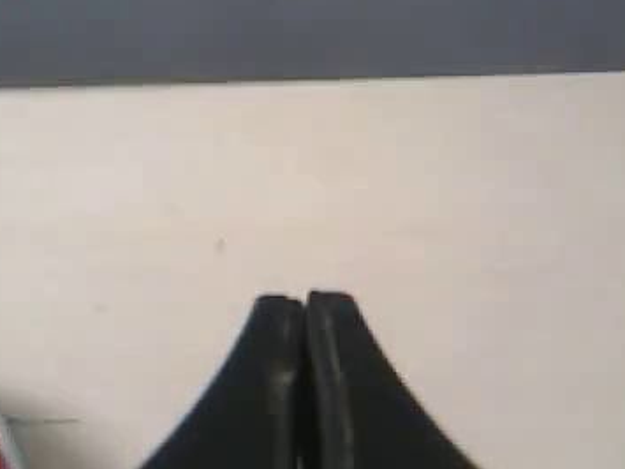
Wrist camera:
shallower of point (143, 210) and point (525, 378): Point (525, 378).
